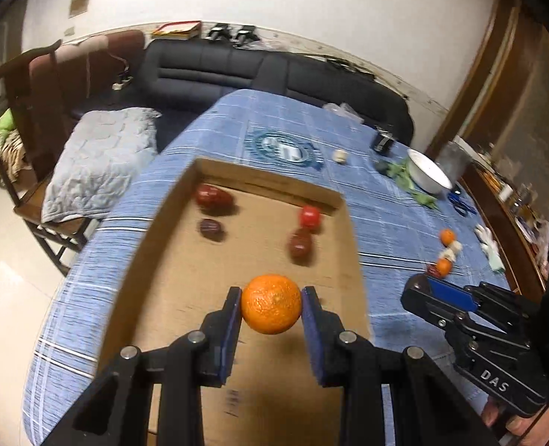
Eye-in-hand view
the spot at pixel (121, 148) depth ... 55 centimeters
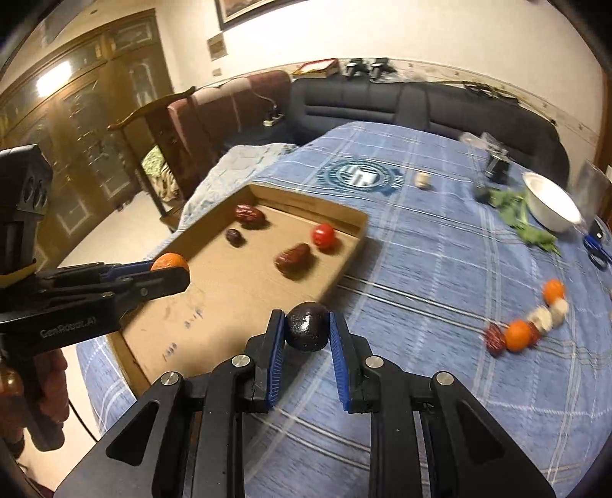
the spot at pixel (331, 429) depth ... 15 centimeters
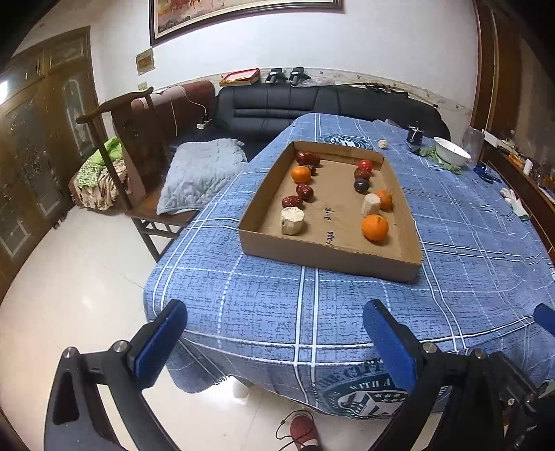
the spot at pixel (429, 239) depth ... 25 centimeters
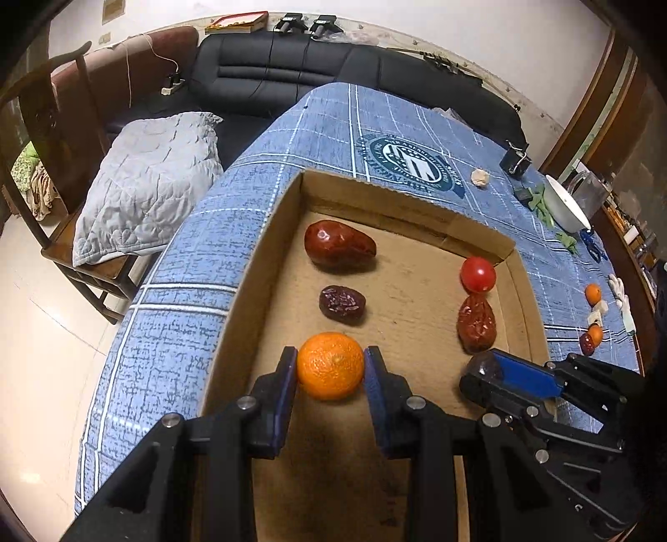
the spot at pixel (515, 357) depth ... 12 centimeters
